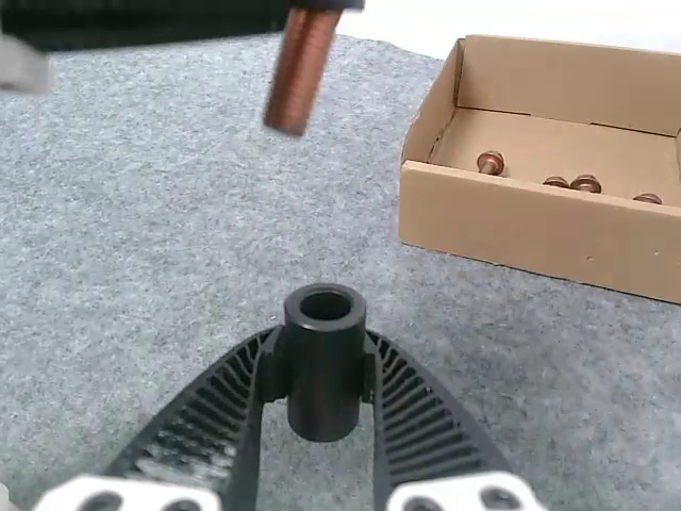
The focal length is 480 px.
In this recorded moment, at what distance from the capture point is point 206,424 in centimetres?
9.0

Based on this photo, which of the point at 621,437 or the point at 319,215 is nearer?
the point at 621,437

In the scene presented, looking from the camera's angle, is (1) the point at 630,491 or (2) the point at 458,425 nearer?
(2) the point at 458,425

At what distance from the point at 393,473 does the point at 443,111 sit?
0.36m

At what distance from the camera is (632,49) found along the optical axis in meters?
0.36

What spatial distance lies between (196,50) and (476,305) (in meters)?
0.44

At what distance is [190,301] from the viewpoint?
12.14 inches

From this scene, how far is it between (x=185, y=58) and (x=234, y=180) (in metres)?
0.23

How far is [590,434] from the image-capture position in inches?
9.53

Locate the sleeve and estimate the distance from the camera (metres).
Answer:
(325, 357), 0.113 metres

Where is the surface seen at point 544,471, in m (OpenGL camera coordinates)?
(0.093, -0.104, -0.232)

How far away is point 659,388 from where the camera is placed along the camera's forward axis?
10.08 inches

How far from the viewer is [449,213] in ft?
0.98

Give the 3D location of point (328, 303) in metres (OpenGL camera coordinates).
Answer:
(-0.006, -0.013, -0.125)

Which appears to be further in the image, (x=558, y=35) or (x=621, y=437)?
(x=558, y=35)

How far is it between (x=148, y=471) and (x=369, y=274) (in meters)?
0.24

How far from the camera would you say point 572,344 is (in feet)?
0.91

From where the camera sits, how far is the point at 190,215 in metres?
0.36
